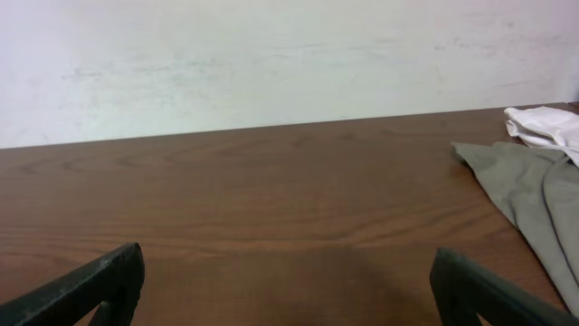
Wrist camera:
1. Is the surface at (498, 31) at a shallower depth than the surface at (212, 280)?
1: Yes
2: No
2
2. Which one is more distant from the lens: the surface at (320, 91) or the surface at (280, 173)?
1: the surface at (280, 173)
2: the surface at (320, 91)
2
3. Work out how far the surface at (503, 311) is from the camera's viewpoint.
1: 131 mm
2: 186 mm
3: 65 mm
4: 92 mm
3
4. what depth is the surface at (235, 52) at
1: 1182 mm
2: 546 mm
2
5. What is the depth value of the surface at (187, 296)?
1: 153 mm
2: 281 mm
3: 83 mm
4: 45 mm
2
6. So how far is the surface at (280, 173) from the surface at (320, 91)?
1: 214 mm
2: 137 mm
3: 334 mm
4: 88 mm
1
